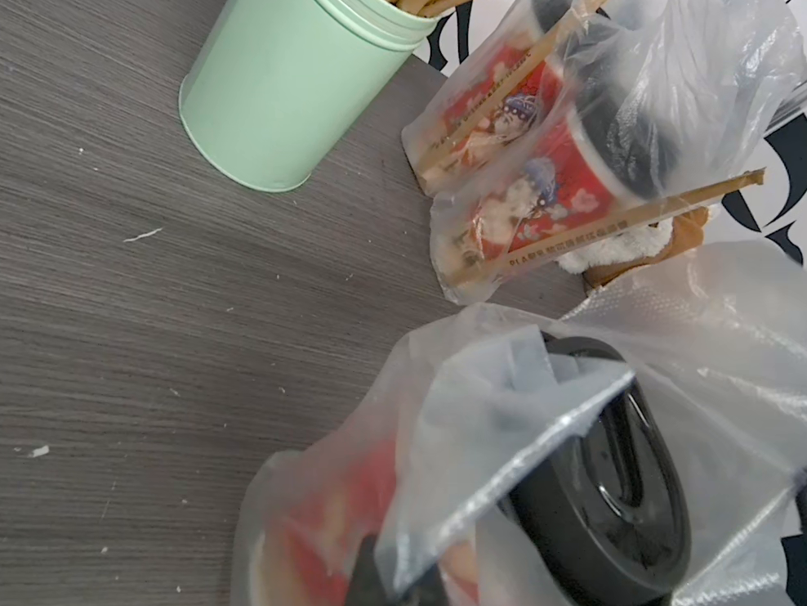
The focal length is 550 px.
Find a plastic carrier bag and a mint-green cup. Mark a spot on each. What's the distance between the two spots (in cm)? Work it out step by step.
Plastic carrier bag: pixel (595, 123), depth ≈ 34.4 cm
Mint-green cup: pixel (307, 41), depth ≈ 28.8 cm
Gap in the image plane ≈ 17.5 cm
Depth gap = 34.4 - 28.8 = 5.6 cm
Straight-line distance = sqrt(gap in the image plane^2 + depth gap^2) = sqrt(17.5^2 + 5.6^2) = 18.4 cm
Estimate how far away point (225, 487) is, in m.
0.268
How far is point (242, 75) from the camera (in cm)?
31.0
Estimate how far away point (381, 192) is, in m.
0.467
